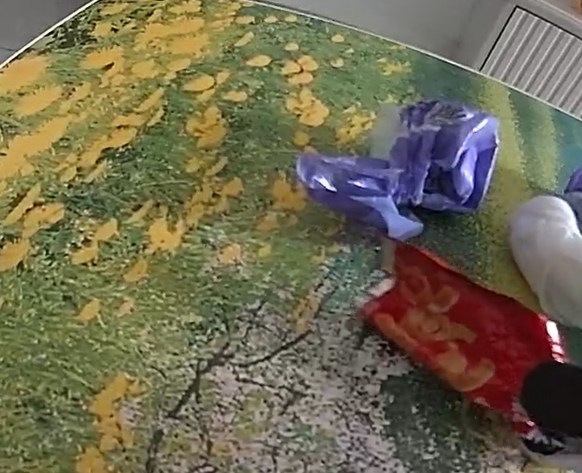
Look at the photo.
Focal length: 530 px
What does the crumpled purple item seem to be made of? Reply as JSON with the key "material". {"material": "plastic film"}
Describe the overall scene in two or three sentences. A table covered with a colourful print of grass and yellow flowers fills most of the view. Crumpled purple packaging and a shiny red packet lie on it toward the right, next to a white rounded object and a black rounded one at the edge. A pale slatted panel is visible in the top right corner.
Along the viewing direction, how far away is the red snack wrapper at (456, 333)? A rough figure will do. 158 millimeters
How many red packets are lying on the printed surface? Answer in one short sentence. There is one red packet.
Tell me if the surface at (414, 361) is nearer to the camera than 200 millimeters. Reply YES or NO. YES
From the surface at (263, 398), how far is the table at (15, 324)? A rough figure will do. 87 millimeters
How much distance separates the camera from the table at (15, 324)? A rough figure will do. 156 millimeters
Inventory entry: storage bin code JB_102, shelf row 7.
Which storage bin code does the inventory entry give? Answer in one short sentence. The storage bin code is JB_102.
